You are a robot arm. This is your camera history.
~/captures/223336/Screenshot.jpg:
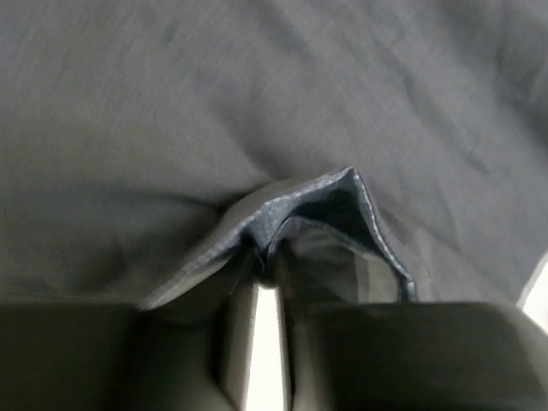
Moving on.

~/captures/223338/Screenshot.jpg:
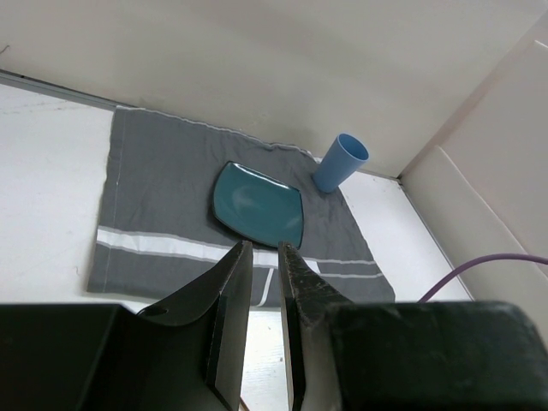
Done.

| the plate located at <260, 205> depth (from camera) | 636 millimetres. |
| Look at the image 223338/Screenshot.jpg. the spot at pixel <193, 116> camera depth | 736 millimetres. |
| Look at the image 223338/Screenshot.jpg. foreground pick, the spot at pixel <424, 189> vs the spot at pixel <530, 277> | The spot at pixel <530, 277>. |
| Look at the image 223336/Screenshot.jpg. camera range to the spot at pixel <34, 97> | 110 millimetres. |
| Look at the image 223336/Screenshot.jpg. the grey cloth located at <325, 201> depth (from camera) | 148 millimetres. |
